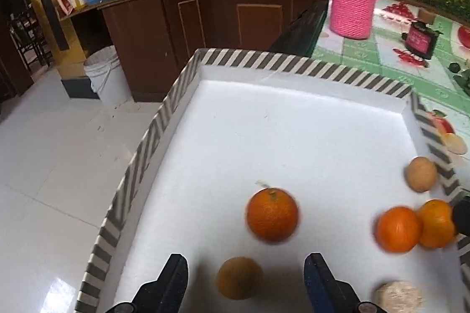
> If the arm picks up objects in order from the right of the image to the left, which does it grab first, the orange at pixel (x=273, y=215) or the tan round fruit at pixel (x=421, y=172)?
the tan round fruit
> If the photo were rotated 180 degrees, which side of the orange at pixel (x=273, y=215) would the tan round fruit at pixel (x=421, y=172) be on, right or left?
left
